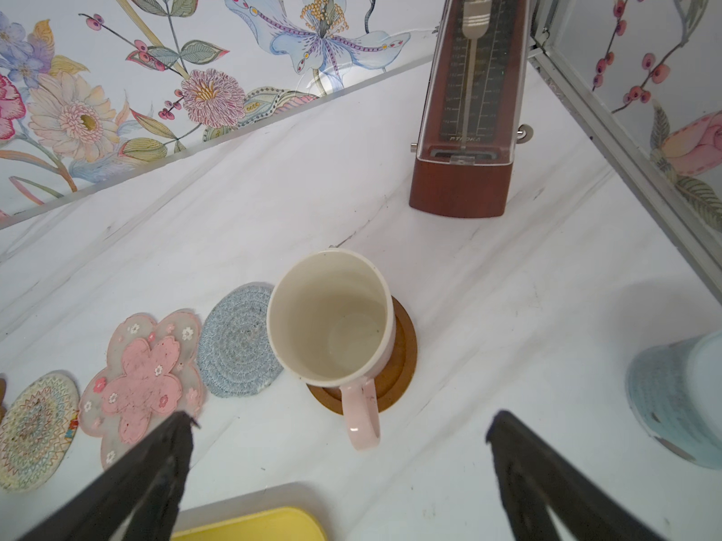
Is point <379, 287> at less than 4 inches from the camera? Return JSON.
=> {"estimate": false}
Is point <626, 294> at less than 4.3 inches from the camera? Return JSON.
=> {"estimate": false}
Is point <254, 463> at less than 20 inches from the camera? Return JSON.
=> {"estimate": true}
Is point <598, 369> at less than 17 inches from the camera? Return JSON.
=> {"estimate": true}
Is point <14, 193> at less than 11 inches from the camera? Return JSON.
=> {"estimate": false}
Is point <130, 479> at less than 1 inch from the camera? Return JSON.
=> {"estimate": false}
